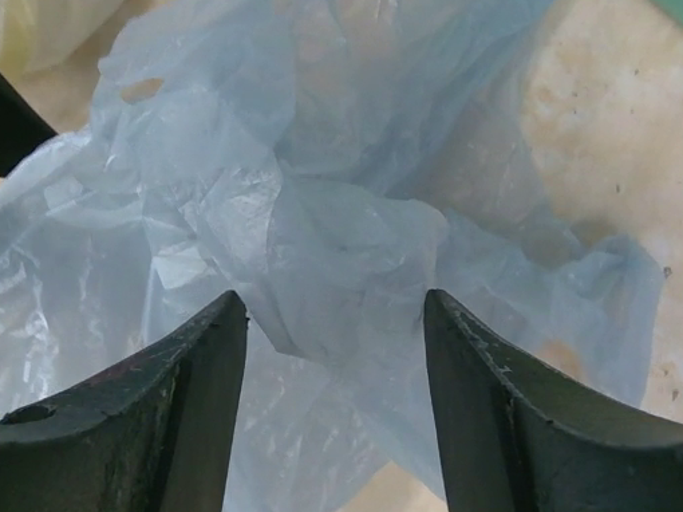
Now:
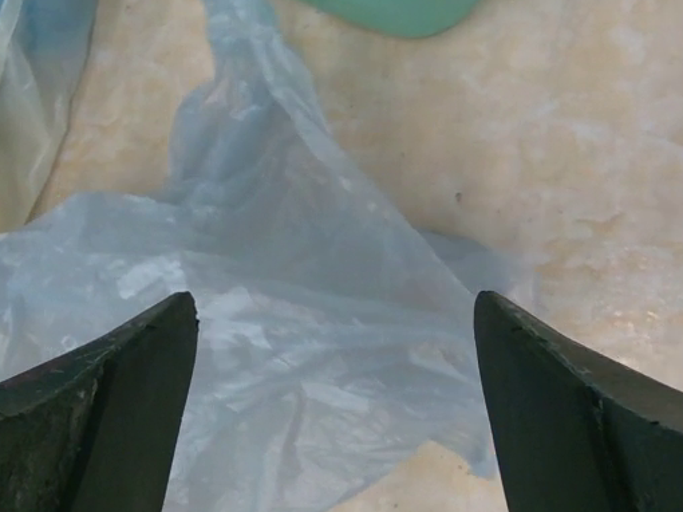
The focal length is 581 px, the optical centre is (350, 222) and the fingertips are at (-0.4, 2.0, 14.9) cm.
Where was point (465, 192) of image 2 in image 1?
[677, 270]
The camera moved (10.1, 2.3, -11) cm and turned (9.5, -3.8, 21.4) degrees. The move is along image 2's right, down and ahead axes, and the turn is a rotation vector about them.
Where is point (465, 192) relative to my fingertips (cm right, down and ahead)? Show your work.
Same point in image 1: (677, 270)
Lens distortion: small
With the camera's turn undone = (677, 270) rotated by (-9.5, 3.8, -21.4) degrees = (746, 233)
Parallax in x = 746 − 465 = 281 px
Pixels from centre = 746 − 350 = 396 px
Depth = (focal length × move right − pixels from centre × move ahead) / parallax = (581 × 10.1 − 396 × (-11)) / 281 = (5868.1 − (-4356)) / 281 = 10224.1 / 281 = 36.4 cm
Right of the camera = (x − centre x) × depth / focal length = (465 − 350) × 36.4 / 581 = 7.2 cm
Down from the camera = (y − centre y) × depth / focal length = (192 − 222) × 36.4 / 581 = -1.9 cm
Offset = (right, down, depth) − fingertips = (7.2, -1.9, 36.4) − (-0.4, 2.0, 14.9) = (7.6, -3.9, 21.5) cm
If I closed now, would that point be between the fingertips? no
